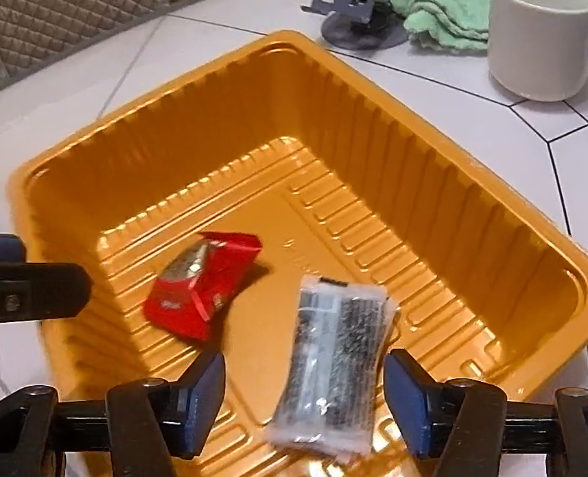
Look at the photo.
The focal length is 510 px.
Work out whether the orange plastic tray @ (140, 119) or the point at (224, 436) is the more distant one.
orange plastic tray @ (140, 119)
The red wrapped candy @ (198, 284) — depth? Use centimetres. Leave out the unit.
25.8
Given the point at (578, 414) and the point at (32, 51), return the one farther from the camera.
point at (32, 51)
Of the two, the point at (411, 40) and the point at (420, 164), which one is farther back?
point at (411, 40)
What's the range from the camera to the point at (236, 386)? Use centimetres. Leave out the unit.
25.3
